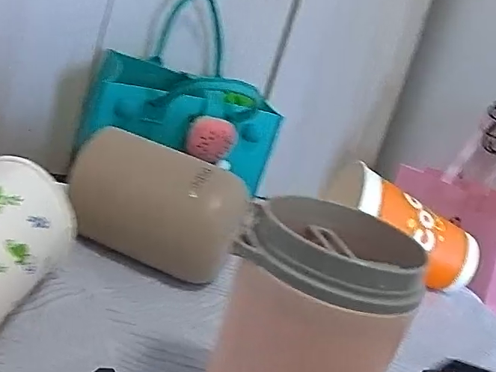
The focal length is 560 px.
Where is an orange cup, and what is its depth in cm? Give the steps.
Pixel: (452, 253)
Endpoints: (340, 168), (471, 279)
Apparent span = √((471 - 340)² + (279 - 168)²) = 172 px
Actual span ≈ 15.2 cm
Distance from the camera = focal length · actual span / apparent span = 560 · 15.2 / 172 = 49.5 cm
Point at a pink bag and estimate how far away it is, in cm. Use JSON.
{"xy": [482, 205], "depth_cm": 93.3}
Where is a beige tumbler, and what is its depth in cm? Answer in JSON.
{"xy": [328, 290], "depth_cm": 15.7}
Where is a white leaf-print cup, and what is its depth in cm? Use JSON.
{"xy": [8, 229], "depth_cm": 22.5}
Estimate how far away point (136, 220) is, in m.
0.321
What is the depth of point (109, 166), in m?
0.322
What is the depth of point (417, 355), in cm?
36.2
